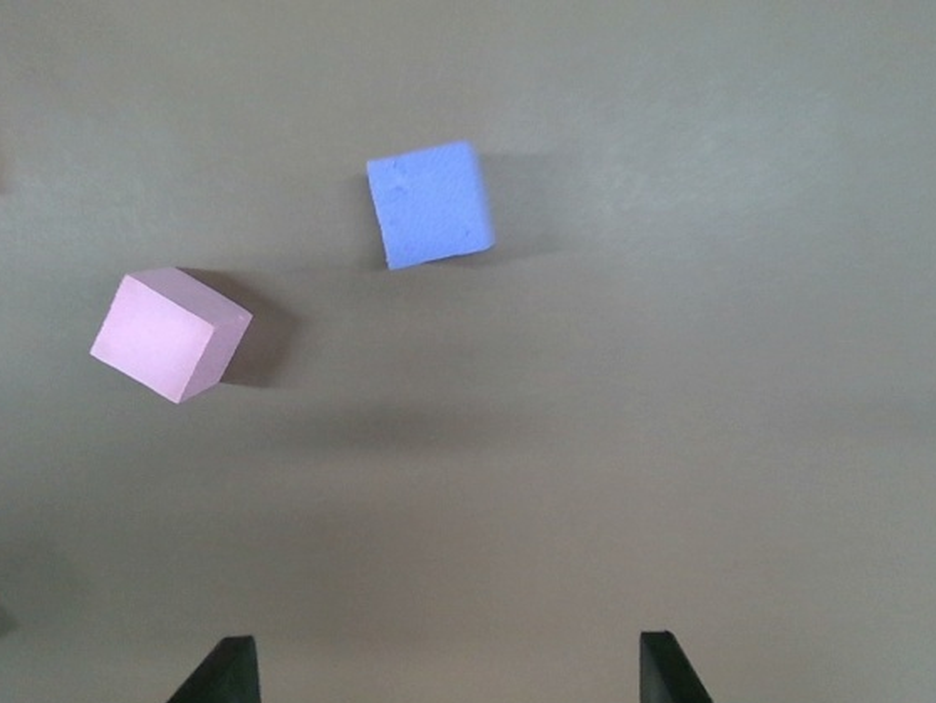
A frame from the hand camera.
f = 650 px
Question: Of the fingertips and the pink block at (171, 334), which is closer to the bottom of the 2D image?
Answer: the fingertips

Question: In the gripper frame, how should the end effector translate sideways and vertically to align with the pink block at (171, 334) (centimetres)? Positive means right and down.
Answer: [-18.5, -7.6]

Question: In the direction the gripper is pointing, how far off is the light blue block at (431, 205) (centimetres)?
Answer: 22.2

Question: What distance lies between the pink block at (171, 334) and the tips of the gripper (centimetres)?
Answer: 31.7

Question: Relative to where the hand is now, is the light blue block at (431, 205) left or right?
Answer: left

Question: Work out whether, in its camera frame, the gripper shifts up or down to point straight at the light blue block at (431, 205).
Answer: up

